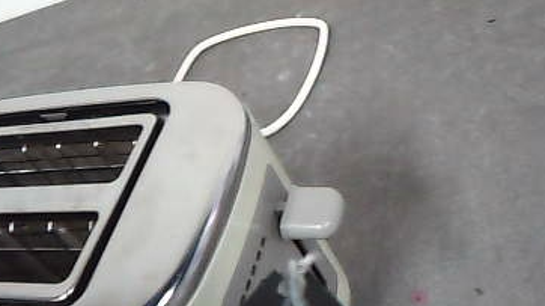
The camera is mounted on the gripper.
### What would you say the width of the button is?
That'd be about 29 mm.

